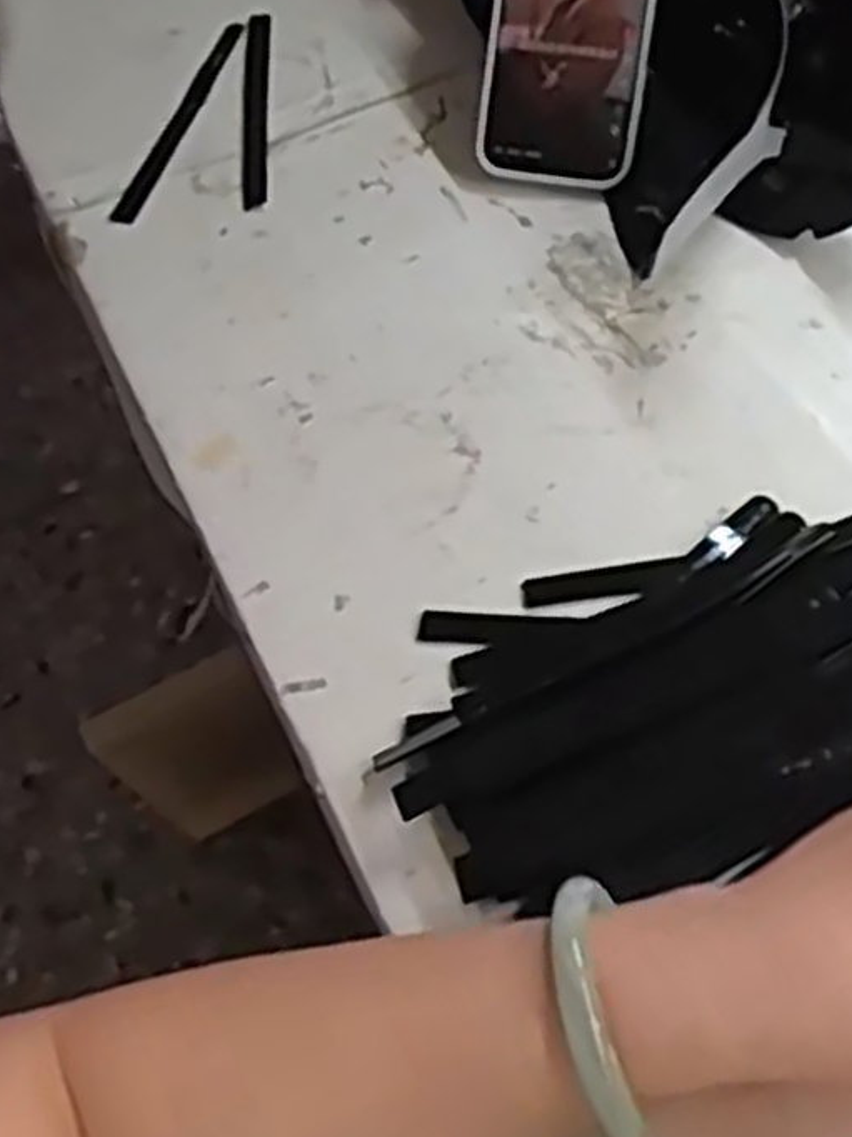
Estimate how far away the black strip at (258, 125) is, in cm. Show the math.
Edge pixels: (258, 15), (252, 210)
Actual size ≈ 11.1 cm
Apparent size = √((258 − 252)² + (210 − 15)²) = 195 px
Focal length ≈ 1250 px
Distance from the camera = focal length × actual size ÷ apparent size = 1250 × 11.1 ÷ 195 = 71.2 cm
